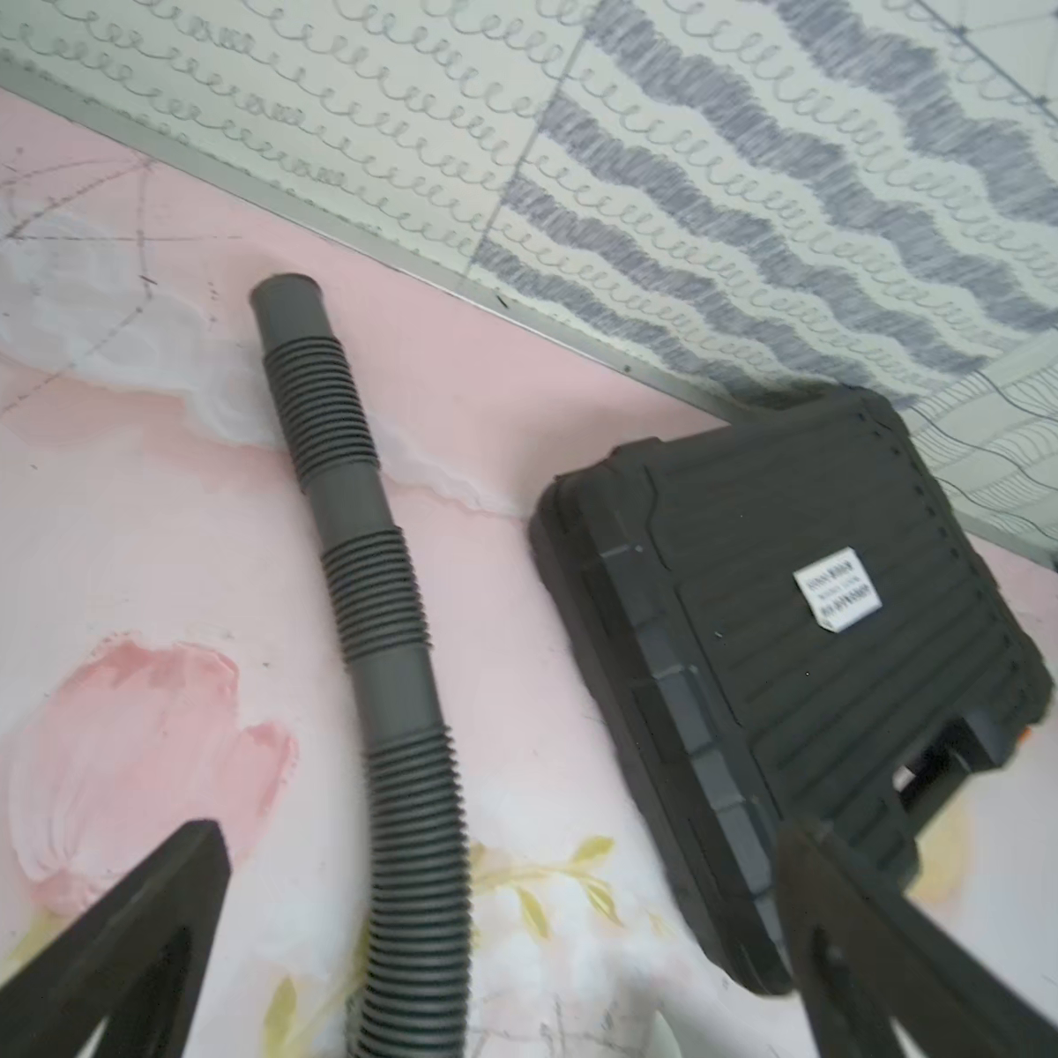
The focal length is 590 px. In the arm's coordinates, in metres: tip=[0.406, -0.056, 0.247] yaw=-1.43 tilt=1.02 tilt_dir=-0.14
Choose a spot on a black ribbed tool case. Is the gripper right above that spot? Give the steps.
Black ribbed tool case: at (771, 718)
Going straight down, the gripper lands at: (306, 856)
Error right in the image ≈ 0.229 m
Error up in the image ≈ 0.061 m
Image right, in the arm's axes = (cos(yaw), sin(yaw)) = (cos(-1.43), sin(-1.43)) = (0.140, -0.990)
Image up, in the arm's axes = (-sin(yaw), cos(yaw)) = (0.990, 0.140)
Move = error right × image right + error up × image up = 0.229 × (0.140, -0.990) + 0.061 × (0.990, 0.140) = (0.092, -0.218) m
Target = tip + move = (0.406, -0.056) + (0.092, -0.218) = (0.498, -0.274) m
Distance to move = √(0.092² + (-0.218)²) = 0.237 m
Lined up (within 0.02 m)? 0.237 ≥ 0.02, so no
